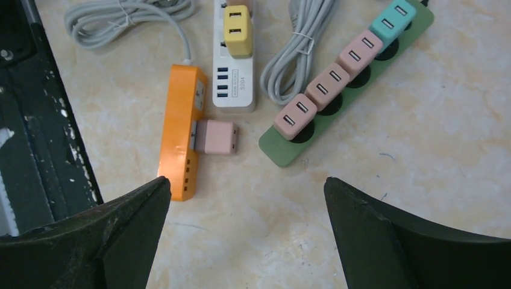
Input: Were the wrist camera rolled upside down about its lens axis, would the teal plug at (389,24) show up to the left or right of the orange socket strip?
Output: left
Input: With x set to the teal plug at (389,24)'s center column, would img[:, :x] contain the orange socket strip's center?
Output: yes
